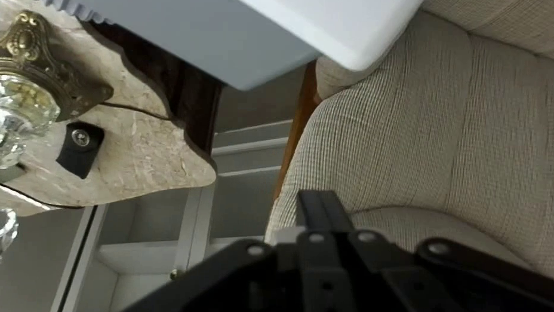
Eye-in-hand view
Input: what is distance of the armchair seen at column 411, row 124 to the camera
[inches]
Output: About 28.3 inches
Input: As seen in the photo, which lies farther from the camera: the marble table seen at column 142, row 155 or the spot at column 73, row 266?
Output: The spot at column 73, row 266
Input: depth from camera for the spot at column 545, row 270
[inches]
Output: About 29.5 inches
